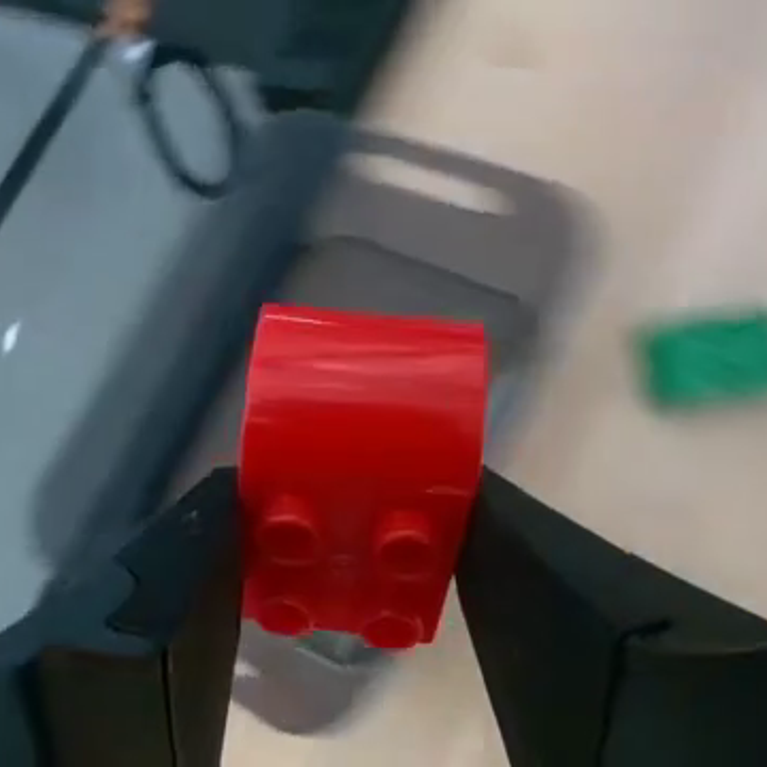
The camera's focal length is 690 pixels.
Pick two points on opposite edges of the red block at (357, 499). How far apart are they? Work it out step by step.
Real size ≈ 4.8 cm
Endpoints: (346, 639), (373, 314)
Size in the image = sqrt((373 - 346)^2 + (639 - 314)^2) = 326 px
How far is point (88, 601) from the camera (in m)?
0.07
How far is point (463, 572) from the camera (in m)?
0.10
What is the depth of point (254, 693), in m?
0.21
